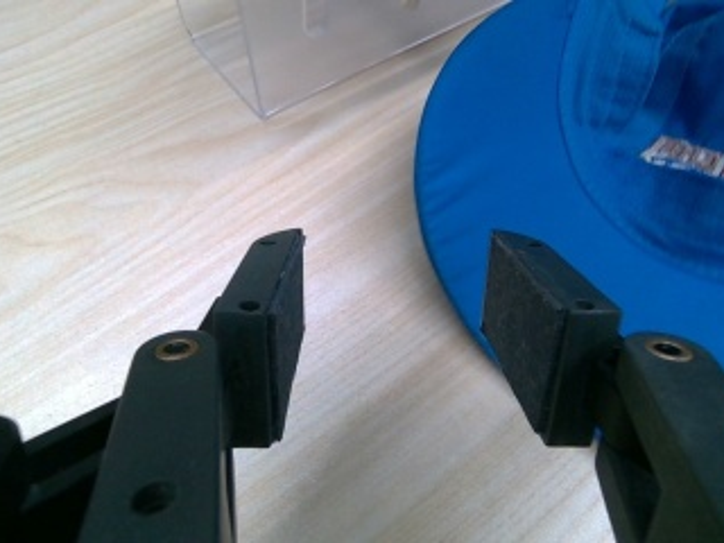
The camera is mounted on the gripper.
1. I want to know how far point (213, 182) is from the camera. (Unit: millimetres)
180
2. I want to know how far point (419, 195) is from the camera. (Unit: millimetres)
166
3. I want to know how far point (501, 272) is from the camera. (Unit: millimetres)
101
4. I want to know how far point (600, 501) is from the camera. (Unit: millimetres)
127
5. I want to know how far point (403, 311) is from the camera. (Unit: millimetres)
154
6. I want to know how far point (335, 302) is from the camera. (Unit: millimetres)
156
